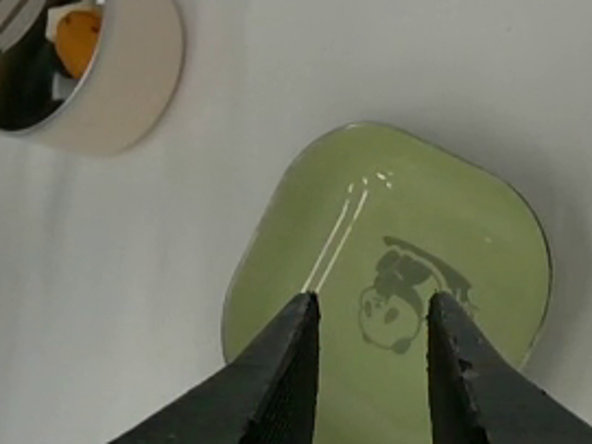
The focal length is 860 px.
### Tell me how far into the scene the cream box seen at (127, 75) sits, measured from the camera. Measure in cm. No need to be exact.
47 cm

### Depth of the green rounded-square dish seen at (411, 195) from the viewer, in cm? No need to be exact.
39 cm

### is point (9, 187) further away than 40 cm from cam
Return a boolean.
True

### Could you tell me how far apart point (459, 141) and the green rounded-square dish seen at (411, 195) really are, in cm? No need to be exact.
3 cm

### What's the distance from my viewpoint to point (108, 230), in cm? No need to be exact.
52 cm

### camera to point (57, 138) distance pls
Measure in cm. No need to be exact.
48 cm

### What distance separates point (154, 329) from the camera, in cm? No need to be exact.
48 cm

### Roughly how far is the cream box seen at (127, 75) from point (154, 329) in the actual scene, in cm? No need to be exact.
14 cm

